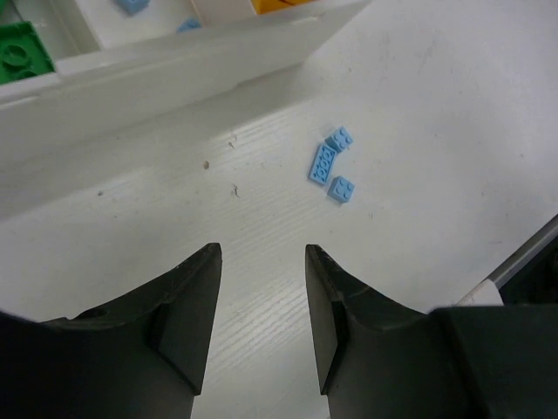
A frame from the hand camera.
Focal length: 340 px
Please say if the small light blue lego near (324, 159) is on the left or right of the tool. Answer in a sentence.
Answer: Relative to the gripper, the small light blue lego near (324, 159) is on the right.
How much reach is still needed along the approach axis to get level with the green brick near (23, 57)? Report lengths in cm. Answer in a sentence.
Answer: The approach depth from the fingertips to the green brick near (23, 57) is about 11.0 cm.
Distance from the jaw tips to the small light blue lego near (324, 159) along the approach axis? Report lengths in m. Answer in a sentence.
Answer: The forward offset of the small light blue lego near (324, 159) from the gripper's fingertips along the tool axis is 0.126 m.
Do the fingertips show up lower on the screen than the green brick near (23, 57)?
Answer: Yes.
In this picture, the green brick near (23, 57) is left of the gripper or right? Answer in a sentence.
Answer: To reach the green brick near (23, 57), the hand has to go left.
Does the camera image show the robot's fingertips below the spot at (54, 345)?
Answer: No.
